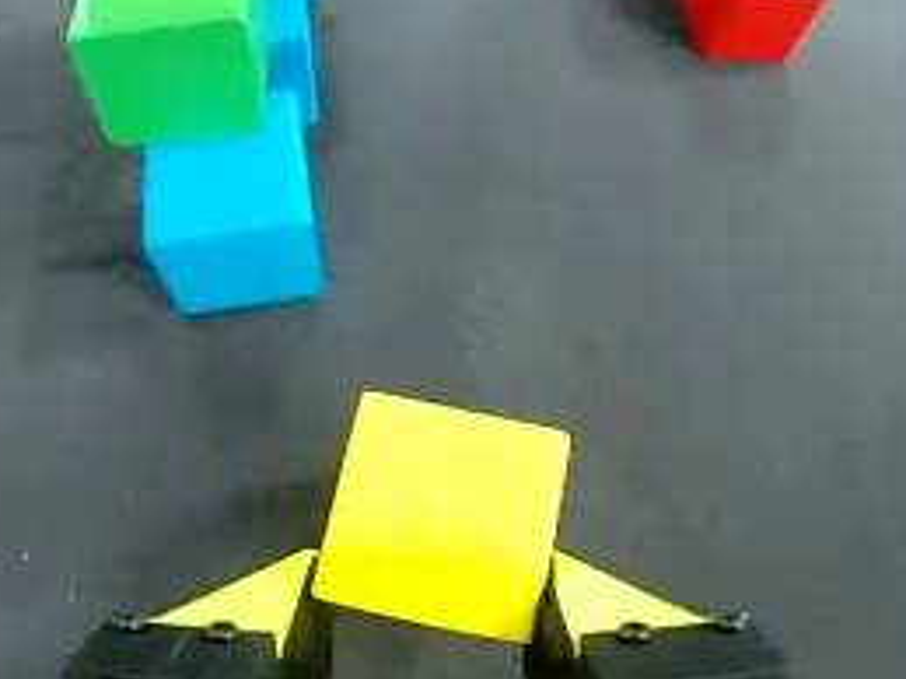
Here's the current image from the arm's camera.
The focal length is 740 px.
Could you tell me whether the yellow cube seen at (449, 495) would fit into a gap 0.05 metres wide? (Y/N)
Y
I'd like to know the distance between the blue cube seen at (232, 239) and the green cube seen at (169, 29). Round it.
roughly 0.04 metres
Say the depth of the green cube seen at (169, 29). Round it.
roughly 0.11 metres
